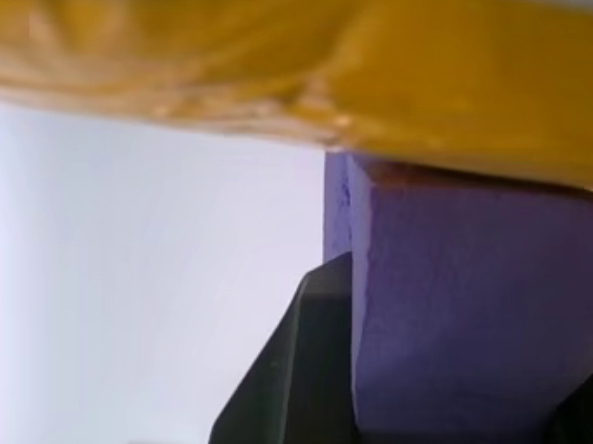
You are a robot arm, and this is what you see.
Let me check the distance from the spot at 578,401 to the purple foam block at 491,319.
0.6 in
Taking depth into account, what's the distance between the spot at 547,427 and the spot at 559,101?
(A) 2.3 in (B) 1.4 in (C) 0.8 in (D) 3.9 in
(B) 1.4 in
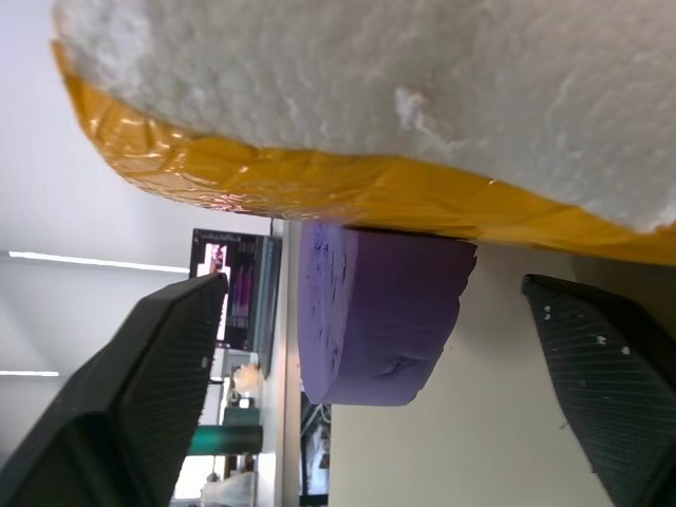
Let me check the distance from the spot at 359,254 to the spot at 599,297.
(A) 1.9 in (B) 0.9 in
(A) 1.9 in
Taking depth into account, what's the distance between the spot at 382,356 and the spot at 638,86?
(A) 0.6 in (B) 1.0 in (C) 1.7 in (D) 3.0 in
(D) 3.0 in
